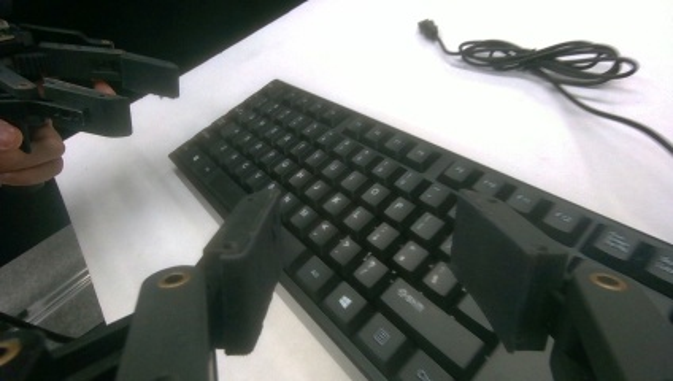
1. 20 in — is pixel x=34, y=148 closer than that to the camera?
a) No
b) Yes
b
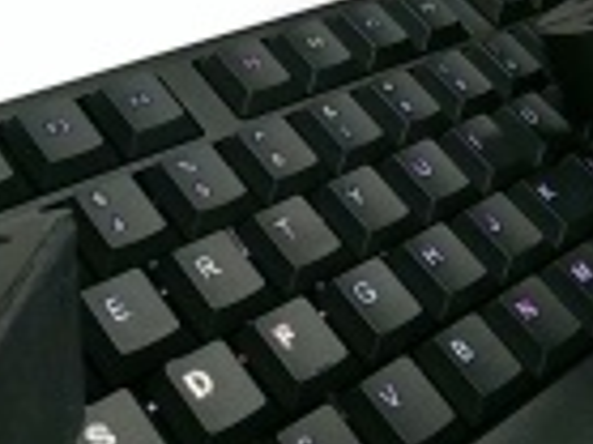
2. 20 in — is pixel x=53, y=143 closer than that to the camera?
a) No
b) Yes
b
